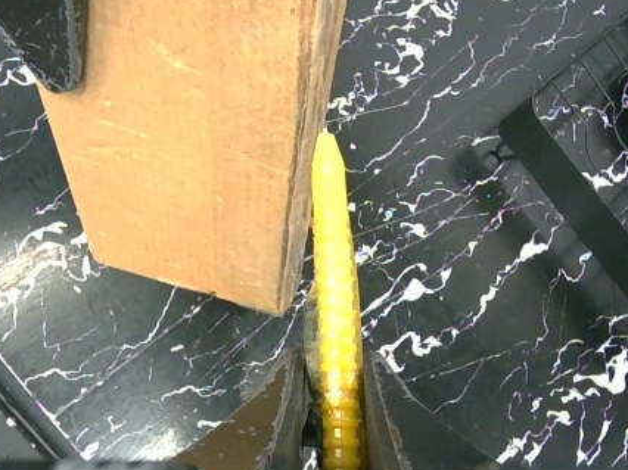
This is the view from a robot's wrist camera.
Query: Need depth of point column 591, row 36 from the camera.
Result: approx. 53.0 cm
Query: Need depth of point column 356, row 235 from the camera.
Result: approx. 44.3 cm
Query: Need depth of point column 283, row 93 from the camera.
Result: approx. 17.4 cm
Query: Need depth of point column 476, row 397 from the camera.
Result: approx. 43.3 cm
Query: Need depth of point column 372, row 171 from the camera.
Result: approx. 45.8 cm
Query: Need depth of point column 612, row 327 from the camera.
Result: approx. 46.8 cm
